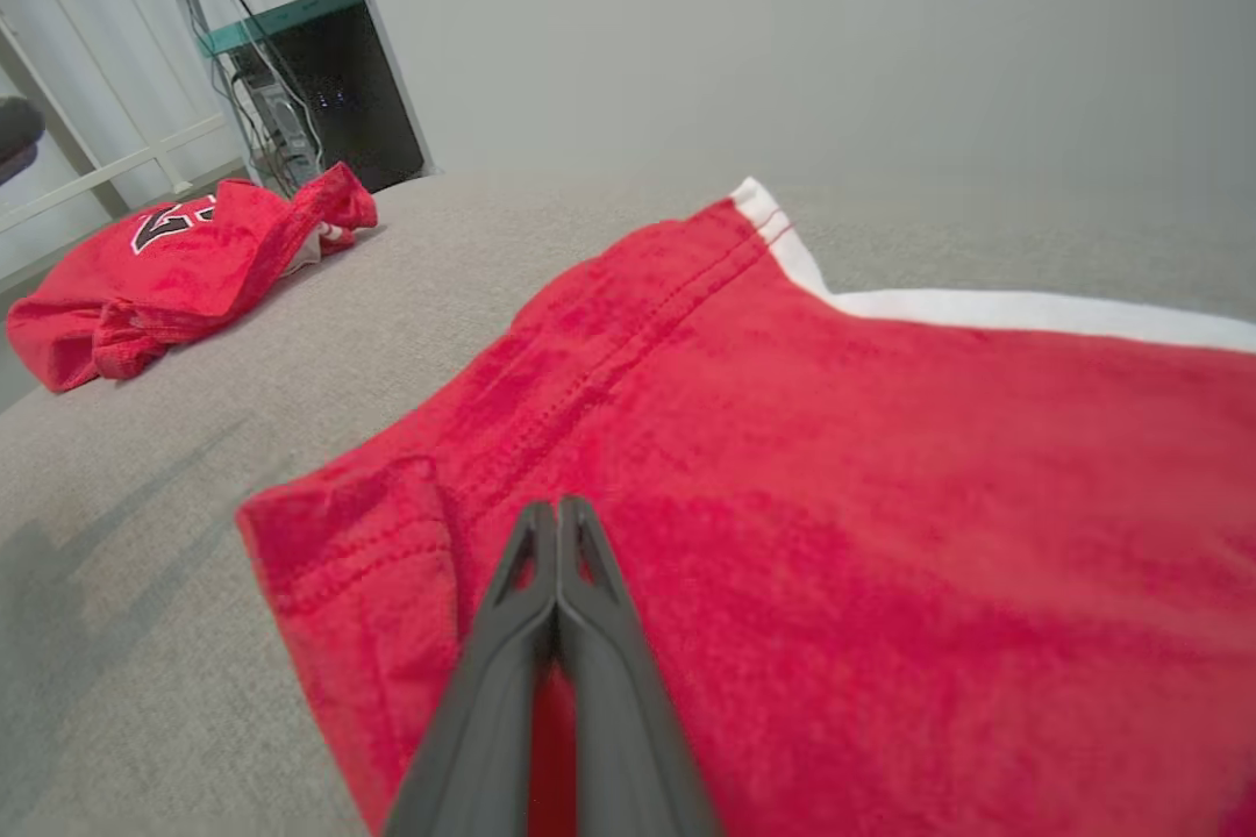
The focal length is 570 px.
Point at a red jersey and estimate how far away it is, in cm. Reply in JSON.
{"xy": [154, 279], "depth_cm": 34.2}
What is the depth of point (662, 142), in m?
0.65
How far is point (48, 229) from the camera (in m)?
1.64
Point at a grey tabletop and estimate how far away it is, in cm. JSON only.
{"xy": [95, 524], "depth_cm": 22.1}
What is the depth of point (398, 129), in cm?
159.2
